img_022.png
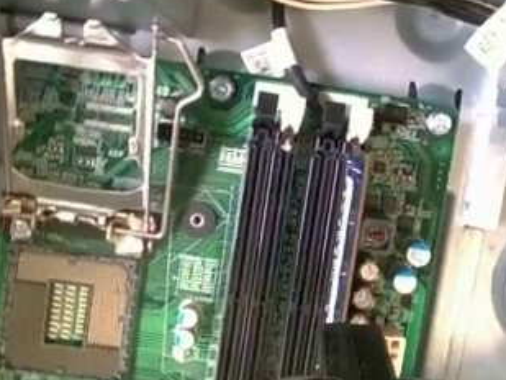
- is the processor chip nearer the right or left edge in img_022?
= left
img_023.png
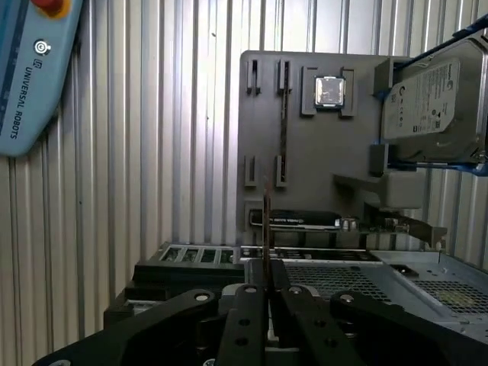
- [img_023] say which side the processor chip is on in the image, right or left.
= right
